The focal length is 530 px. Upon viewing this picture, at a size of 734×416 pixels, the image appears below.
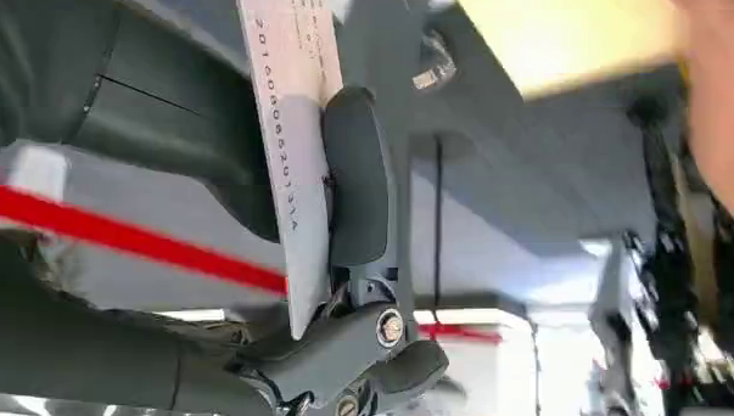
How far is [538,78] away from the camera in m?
0.513

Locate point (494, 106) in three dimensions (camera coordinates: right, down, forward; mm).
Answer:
(481, -384, 2041)

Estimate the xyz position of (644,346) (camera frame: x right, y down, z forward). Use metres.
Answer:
(0.878, 0.440, 1.696)

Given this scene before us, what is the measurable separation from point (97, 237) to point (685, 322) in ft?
5.289

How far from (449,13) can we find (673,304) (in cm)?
112.1

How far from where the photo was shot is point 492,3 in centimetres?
41.8

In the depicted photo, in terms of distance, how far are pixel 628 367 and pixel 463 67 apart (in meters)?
1.121

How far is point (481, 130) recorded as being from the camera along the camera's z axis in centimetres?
219.8

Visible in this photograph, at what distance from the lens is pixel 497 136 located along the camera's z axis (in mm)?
2245

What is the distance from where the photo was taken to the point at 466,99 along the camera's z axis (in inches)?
78.88

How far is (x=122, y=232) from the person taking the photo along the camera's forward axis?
33.94 inches

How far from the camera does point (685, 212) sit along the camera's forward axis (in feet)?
6.058

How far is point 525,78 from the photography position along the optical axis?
1.680 ft

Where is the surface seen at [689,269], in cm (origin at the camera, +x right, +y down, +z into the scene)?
(103.3, 19.9, 173.2)

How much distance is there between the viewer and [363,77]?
1182 millimetres
